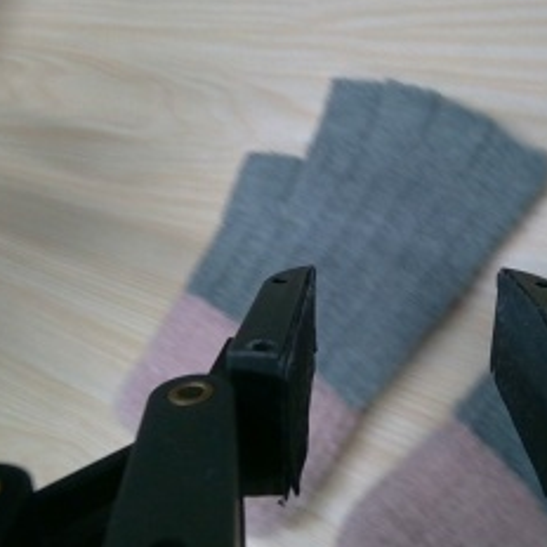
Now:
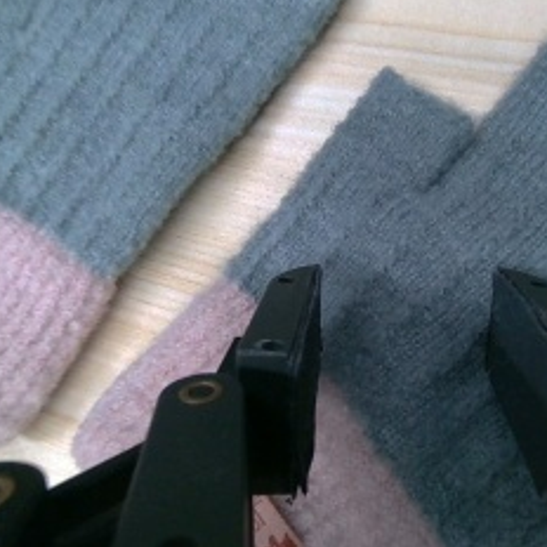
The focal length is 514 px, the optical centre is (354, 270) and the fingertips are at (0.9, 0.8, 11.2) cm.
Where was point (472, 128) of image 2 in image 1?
out of view
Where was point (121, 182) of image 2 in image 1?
[368, 332]
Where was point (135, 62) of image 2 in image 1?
[376, 233]
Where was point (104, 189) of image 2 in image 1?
[355, 337]
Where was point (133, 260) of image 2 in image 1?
[376, 396]
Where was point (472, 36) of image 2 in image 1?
out of view
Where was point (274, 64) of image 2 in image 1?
[489, 238]
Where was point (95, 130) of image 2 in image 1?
[345, 287]
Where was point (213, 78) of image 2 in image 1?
[439, 249]
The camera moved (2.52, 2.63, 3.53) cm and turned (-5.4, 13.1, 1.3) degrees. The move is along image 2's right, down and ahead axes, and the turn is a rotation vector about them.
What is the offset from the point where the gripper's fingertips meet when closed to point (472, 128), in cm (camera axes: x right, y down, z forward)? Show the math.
In image 1: out of view, so can't triangulate
Estimated depth ≈ 12.2 cm
Right of the camera = (x - centre x) × depth / focal length = (472 - 354) × 12.2 / 514 = 2.8 cm
Down from the camera = (y - centre y) × depth / focal length = (128 - 270) × 12.2 / 514 = -3.4 cm
From the fingertips = (right, down, depth) - fingertips = (2.8, -3.4, 12.2) - (0.9, 0.8, 11.2) = (1.9, -4.2, 1.0) cm
Is that point where the fingertips would close? no
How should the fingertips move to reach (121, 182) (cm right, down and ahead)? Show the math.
In image 1: (368, 332)
Lens distortion: small
Without the rotation = (368, 332) rotated by (5.4, -13.1, -1.3) degrees = (250, 285)
Disparity in x = 250 - 121 = 129 px
Pixels from centre = 250 - 354 = -104 px
Depth = (focal length × move right - pixels from centre × move ahead) / disparity = (514 × 2.52 - (-104) × 3.53) / 129 = (1295.28 - (-367.12)) / 129 = 1662.4 / 129 = 12.9 cm
Right of the camera = (x - centre x) × depth / focal length = (121 - 354) × 12.9 / 514 = -5.8 cm
Down from the camera = (y - centre y) × depth / focal length = (182 - 270) × 12.9 / 514 = -2.2 cm
From the fingertips = (right, down, depth) - fingertips = (-5.8, -2.2, 12.9) - (0.9, 0.8, 11.2) = (-6.7, -3.0, 1.7) cm
Is that point where the fingertips would close? no
